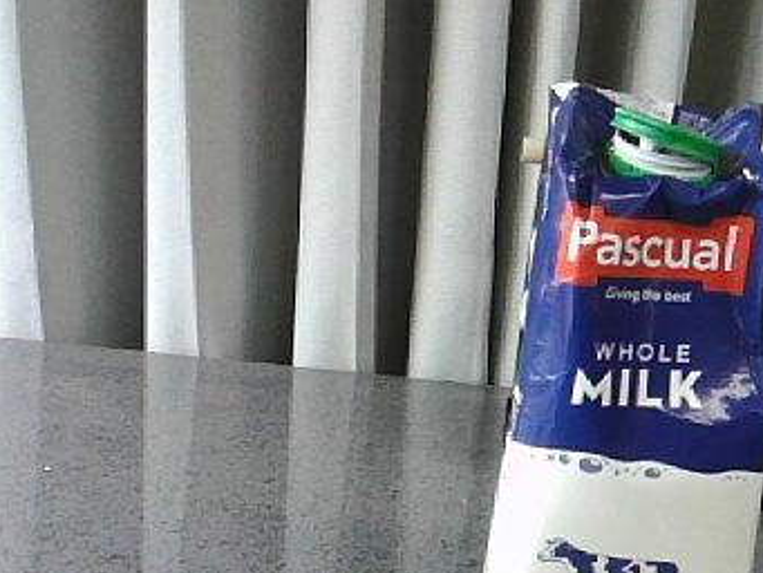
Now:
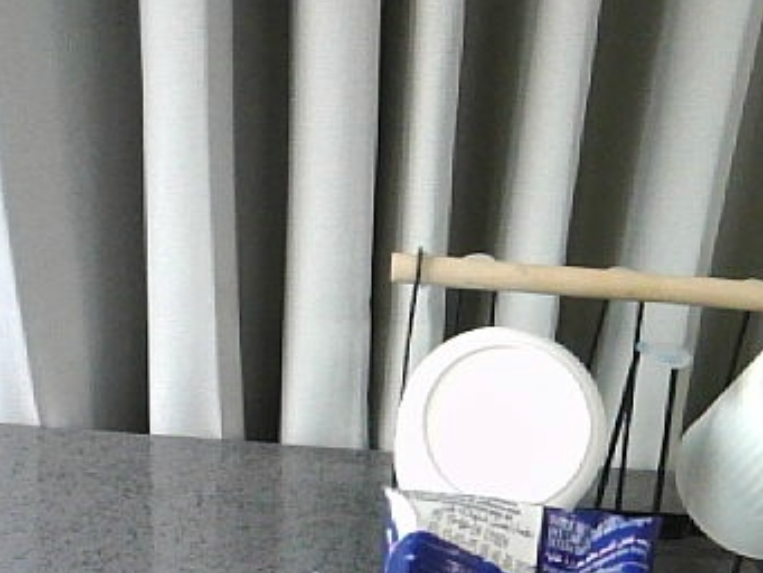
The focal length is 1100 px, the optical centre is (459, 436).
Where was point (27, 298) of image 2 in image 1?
[199, 234]
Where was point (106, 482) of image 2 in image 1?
[258, 387]
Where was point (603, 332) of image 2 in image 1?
hidden
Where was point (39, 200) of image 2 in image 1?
[216, 148]
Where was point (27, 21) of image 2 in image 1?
out of view
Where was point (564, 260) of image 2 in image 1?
hidden
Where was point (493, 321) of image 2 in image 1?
hidden
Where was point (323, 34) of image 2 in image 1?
out of view
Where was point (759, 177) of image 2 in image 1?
out of view
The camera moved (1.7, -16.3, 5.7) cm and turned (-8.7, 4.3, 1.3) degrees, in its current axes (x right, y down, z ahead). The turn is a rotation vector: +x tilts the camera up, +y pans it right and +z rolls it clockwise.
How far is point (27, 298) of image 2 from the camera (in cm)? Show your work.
Same point in image 1: (199, 234)
Lens distortion: small
Without the rotation = (199, 234) rotated by (8.7, -4.3, -1.3) degrees = (90, 56)
Disparity in y = 56 - 298 = -242 px
Pixels from centre = 56 - 436 = -380 px
Depth = (focal length * move down - pixels from centre * move ahead) / disparity = (1100 * (-16.3) - (-380) * 5.7) / (-242) = (-17930 - (-2166)) / (-242) = -15764 / (-242) = 65.1 cm
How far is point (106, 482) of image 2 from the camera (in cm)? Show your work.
Same point in image 1: (258, 387)
Lens distortion: small
Without the rotation = (258, 387) rotated by (8.7, -4.3, -1.3) degrees = (164, 221)
Disparity in y = 221 - 482 = -261 px
Pixels from centre = 221 - 436 = -215 px
Depth = (focal length * move down - pixels from centre * move ahead) / disparity = (1100 * (-16.3) - (-215) * 5.7) / (-261) = (-17930 - (-1225.5)) / (-261) = -16704.5 / (-261) = 64.0 cm
